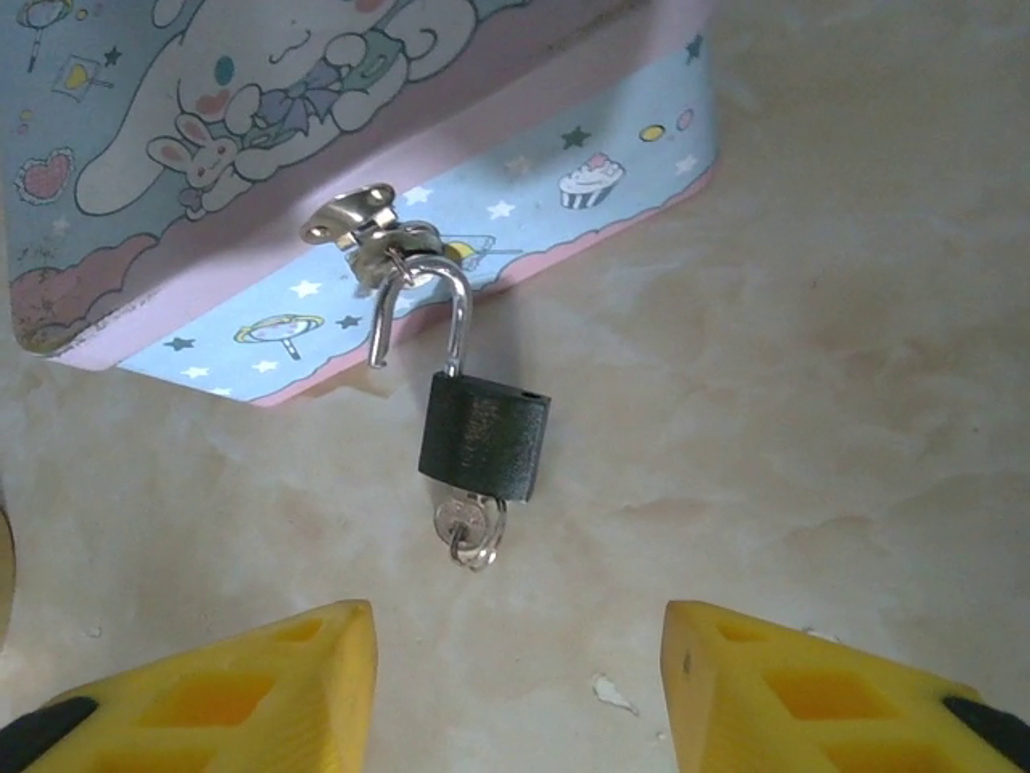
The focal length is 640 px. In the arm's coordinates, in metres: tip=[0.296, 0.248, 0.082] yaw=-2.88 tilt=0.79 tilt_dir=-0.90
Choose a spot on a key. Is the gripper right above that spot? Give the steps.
Key: pixel (472, 529)
Going straight down, the gripper lands at: (624, 602)
Error right in the image ≈ -0.042 m
Error up in the image ≈ 0.020 m
Image right, in the arm's axes = (cos(yaw), sin(yaw)) = (cos(-2.88), sin(-2.88)) = (-0.966, -0.259)
Image up, in the arm's axes = (-sin(yaw), cos(yaw)) = (0.259, -0.966)
Move = error right × image right + error up × image up = -0.042 × (-0.966, -0.259) + 0.020 × (0.259, -0.966) = (0.046, -0.008) m
New position = tip + move = (0.296, 0.248) + (0.046, -0.008) = (0.342, 0.240) m
Length of the move = √(0.046² + (-0.008)²) = 0.047 m
Lined up (within 0.02 m)? 0.047 ≥ 0.02, so no
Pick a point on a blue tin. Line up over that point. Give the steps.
Blue tin: pixel (240, 97)
Going straight down, the gripper lands at: (624, 602)
Error right in the image ≈ -0.065 m
Error up in the image ≈ 0.110 m
Image right, in the arm's axes = (cos(yaw), sin(yaw)) = (cos(-2.88), sin(-2.88)) = (-0.966, -0.259)
Image up, in the arm's axes = (-sin(yaw), cos(yaw)) = (0.259, -0.966)
Move = error right × image right + error up × image up = -0.065 × (-0.966, -0.259) + 0.110 × (0.259, -0.966) = (0.091, -0.089) m
New position = tip + move = (0.296, 0.248) + (0.091, -0.089) = (0.387, 0.159) m
Length of the move = √(0.091² + (-0.089)²) = 0.127 m
Lined up already (within 0.02 m)? 0.127 ≥ 0.02, so no
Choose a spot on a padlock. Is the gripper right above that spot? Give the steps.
Padlock: pixel (483, 438)
Going straight down, the gripper lands at: (624, 602)
Error right in the image ≈ -0.030 m
Error up in the image ≈ 0.040 m
Image right, in the arm's axes = (cos(yaw), sin(yaw)) = (cos(-2.88), sin(-2.88)) = (-0.966, -0.259)
Image up, in the arm's axes = (-sin(yaw), cos(yaw)) = (0.259, -0.966)
Move = error right × image right + error up × image up = -0.030 × (-0.966, -0.259) + 0.040 × (0.259, -0.966) = (0.039, -0.031) m
New position = tip + move = (0.296, 0.248) + (0.039, -0.031) = (0.335, 0.217) m
Length of the move = √(0.039² + (-0.031)²) = 0.050 m
Lined up (within 0.02 m)? 0.050 ≥ 0.02, so no
